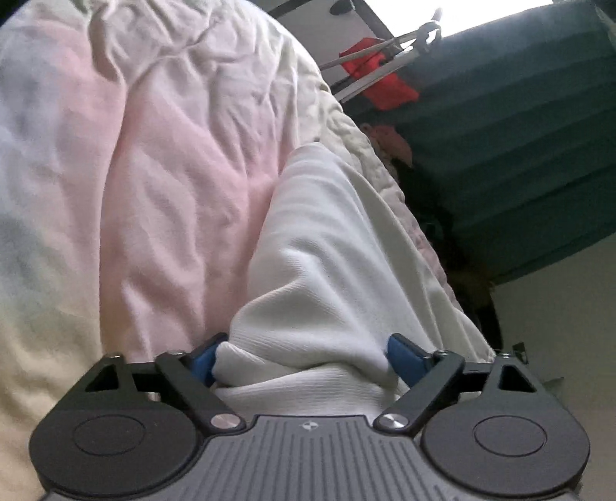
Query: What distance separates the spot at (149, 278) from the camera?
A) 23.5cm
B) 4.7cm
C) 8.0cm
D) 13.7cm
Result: D
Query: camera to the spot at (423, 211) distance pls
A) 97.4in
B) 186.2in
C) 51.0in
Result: C
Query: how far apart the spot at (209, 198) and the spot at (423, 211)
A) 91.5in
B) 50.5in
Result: B
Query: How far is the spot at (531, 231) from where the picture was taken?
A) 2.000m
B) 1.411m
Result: B
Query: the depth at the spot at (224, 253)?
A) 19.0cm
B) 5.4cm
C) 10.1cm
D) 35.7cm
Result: A
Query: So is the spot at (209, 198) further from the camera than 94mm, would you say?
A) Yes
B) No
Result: A
